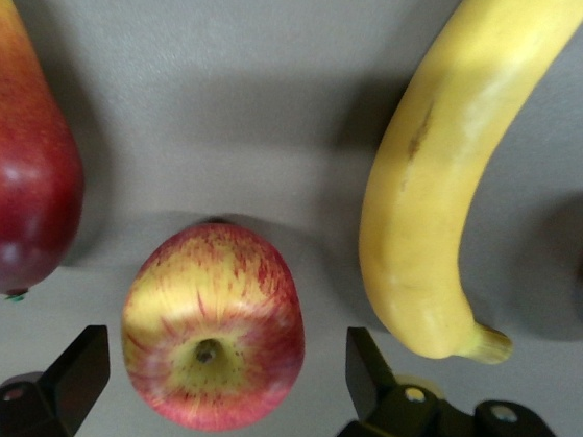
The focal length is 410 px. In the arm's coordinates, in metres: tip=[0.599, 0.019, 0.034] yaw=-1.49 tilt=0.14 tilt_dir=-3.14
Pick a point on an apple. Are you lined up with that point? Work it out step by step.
Apple: pixel (212, 328)
Going straight down, the gripper lands at: (227, 349)
Error right in the image ≈ -0.002 m
Error up in the image ≈ 0.025 m
Image right, in the arm's axes = (cos(yaw), sin(yaw)) = (cos(-1.49), sin(-1.49)) = (0.081, -0.997)
Image up, in the arm's axes = (-sin(yaw), cos(yaw)) = (0.997, 0.081)
Move = error right · image right + error up · image up = -0.002 · (0.081, -0.997) + 0.025 · (0.997, 0.081) = (0.025, 0.004) m
Goal = tip + move = (0.599, 0.019) + (0.025, 0.004) = (0.624, 0.023) m
Distance to move = √(0.025² + 0.004²) = 0.025 m
Lined up (within 0.02 m)? 0.025 ≥ 0.02, so no
